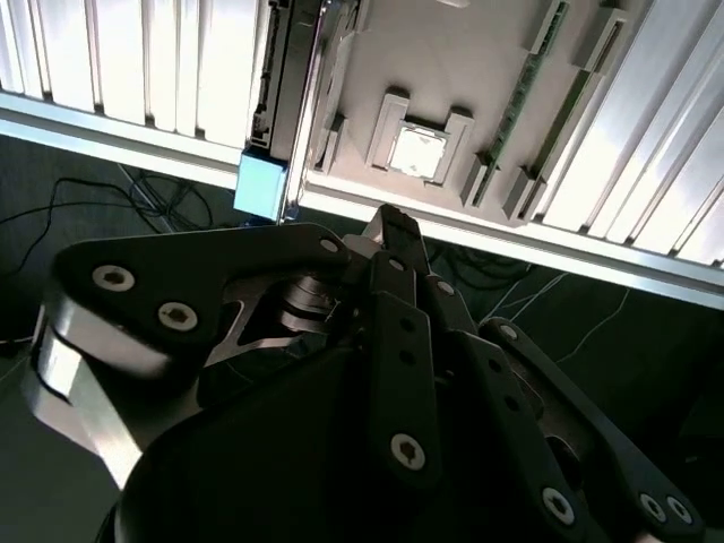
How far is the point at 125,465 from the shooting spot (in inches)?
2.76

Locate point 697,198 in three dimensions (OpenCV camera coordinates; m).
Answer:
(0.261, -0.055, 0.343)

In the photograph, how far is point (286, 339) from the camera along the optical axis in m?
0.120

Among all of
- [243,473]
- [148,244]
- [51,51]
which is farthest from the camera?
[51,51]

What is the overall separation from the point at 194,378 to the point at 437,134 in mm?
277

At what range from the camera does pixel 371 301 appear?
10.2 cm

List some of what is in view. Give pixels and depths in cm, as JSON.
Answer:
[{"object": "disk", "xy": [285, 92], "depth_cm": 17.7}]

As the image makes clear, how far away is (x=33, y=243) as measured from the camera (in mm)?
1350

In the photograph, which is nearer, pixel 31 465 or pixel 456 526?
pixel 456 526

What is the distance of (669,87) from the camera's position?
0.303 m

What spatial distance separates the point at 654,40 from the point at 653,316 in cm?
132.6

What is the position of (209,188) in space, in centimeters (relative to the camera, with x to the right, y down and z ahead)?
(-41.4, -22.2, 122.8)

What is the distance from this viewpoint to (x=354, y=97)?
313 millimetres

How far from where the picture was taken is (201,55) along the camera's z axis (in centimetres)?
31.3

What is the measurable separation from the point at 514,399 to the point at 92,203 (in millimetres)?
1442

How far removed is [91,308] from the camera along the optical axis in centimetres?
6.9

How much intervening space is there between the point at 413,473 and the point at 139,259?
0.060 m

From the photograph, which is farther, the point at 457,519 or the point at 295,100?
the point at 295,100
